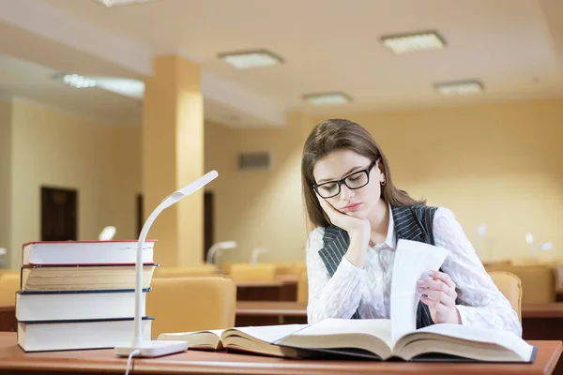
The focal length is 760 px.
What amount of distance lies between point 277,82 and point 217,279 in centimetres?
826

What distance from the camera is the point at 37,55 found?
7.45m

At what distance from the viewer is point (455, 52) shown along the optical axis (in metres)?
8.87

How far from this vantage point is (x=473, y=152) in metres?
12.0

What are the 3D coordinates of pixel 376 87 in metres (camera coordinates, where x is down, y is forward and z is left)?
(-1.42, 10.73, -1.35)

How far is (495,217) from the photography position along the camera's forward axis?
1186 centimetres

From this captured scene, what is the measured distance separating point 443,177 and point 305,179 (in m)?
10.5

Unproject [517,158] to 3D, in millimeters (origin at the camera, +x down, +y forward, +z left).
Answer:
(-447, 11805, -3689)

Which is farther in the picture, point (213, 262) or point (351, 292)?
point (213, 262)

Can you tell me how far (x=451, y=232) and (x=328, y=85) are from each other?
28.8ft

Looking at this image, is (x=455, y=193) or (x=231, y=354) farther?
(x=455, y=193)

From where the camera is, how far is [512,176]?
11.8 meters

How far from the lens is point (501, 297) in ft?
6.13

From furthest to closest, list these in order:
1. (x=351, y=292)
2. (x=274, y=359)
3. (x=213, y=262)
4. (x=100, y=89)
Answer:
(x=213, y=262) > (x=100, y=89) > (x=351, y=292) > (x=274, y=359)

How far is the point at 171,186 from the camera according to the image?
850cm

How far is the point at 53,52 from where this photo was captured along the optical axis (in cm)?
735

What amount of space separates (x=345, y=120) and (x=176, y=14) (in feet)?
18.5

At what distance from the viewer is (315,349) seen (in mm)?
1355

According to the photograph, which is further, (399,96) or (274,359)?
(399,96)

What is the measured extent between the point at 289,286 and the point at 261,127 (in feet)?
22.0

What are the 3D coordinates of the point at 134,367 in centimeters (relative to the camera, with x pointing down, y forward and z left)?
(32, 136, 26)

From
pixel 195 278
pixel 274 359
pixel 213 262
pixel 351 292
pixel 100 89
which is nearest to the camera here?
pixel 274 359

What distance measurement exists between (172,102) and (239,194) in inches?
174
